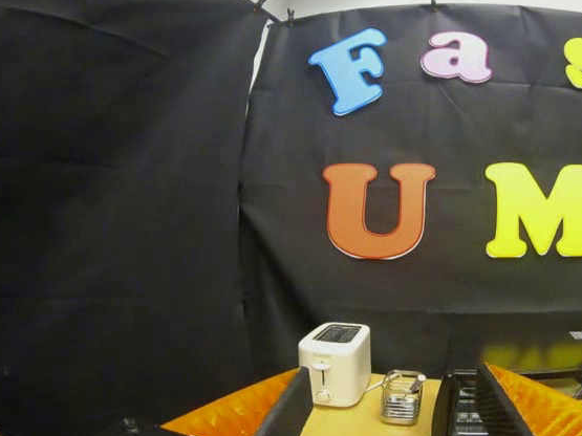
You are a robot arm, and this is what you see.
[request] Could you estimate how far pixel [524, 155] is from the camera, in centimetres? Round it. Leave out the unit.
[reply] 70
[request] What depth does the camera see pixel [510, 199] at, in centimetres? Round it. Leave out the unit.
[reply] 69
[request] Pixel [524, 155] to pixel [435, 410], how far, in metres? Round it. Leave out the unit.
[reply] 0.74
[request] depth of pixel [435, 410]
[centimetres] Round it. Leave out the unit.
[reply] 35
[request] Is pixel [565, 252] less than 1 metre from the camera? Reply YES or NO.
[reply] YES
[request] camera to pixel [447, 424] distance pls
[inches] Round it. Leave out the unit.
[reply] 13
